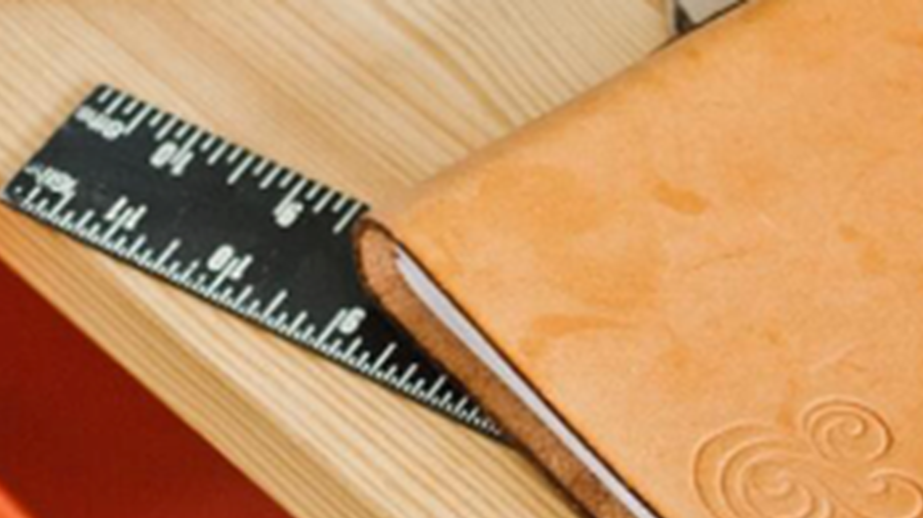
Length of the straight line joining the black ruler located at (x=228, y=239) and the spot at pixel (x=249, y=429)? Best guess: 0.041m.
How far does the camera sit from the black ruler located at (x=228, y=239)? Around 0.708m.
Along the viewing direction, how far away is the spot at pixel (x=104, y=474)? That's 0.885m.
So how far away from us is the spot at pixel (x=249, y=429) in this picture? Maybe 0.705m.
